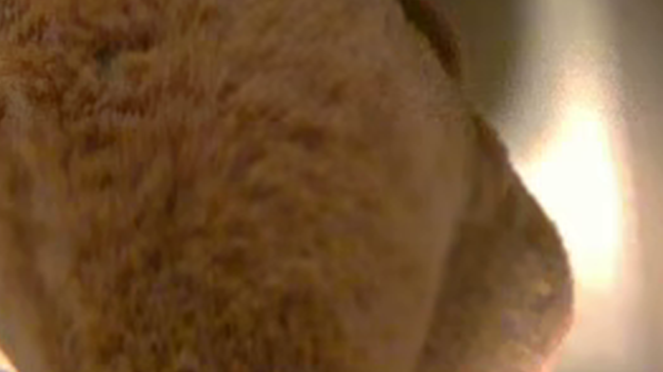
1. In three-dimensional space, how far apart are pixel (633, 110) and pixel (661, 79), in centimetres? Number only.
0.8
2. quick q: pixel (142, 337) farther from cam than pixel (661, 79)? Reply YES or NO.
NO
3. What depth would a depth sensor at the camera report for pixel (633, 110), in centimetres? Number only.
17.9
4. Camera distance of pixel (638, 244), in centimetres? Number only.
18.8
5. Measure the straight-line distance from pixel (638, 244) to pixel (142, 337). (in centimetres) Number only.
14.4
